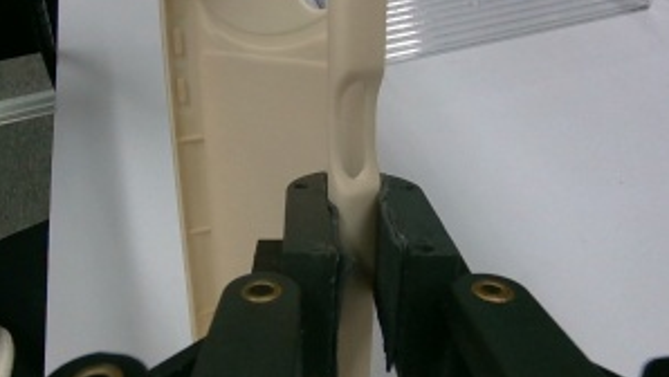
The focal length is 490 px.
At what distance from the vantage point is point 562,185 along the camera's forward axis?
0.888ft

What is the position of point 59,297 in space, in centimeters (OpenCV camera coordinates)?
(-13.3, 5.3, 22.8)

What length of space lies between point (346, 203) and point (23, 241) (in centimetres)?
36.6

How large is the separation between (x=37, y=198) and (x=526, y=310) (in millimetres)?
1216

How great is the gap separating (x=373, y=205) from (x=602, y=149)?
245 mm

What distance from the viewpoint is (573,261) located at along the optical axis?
24.1 cm

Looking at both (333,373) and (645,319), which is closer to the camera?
(333,373)

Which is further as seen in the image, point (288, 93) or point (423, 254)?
point (288, 93)

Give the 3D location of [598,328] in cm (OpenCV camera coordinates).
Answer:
(11.5, 6.2, 22.0)

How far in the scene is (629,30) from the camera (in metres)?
0.360

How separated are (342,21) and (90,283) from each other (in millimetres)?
212

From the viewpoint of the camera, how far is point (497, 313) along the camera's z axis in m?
0.067

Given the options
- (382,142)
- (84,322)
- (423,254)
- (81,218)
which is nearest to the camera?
(423,254)

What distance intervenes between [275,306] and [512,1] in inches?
15.16

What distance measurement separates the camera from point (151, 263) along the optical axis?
9.47 inches

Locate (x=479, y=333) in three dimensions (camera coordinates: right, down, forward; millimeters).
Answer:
(18, 19, 63)

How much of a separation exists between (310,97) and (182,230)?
0.072 m

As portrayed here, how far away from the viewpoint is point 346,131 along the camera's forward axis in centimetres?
8.5

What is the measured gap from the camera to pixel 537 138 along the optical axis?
29.2cm

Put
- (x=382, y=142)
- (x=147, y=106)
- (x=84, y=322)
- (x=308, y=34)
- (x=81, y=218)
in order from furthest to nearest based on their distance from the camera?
(x=147, y=106)
(x=382, y=142)
(x=81, y=218)
(x=84, y=322)
(x=308, y=34)

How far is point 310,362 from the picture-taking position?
0.079m

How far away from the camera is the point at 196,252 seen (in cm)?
15.9

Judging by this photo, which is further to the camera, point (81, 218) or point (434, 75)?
point (434, 75)
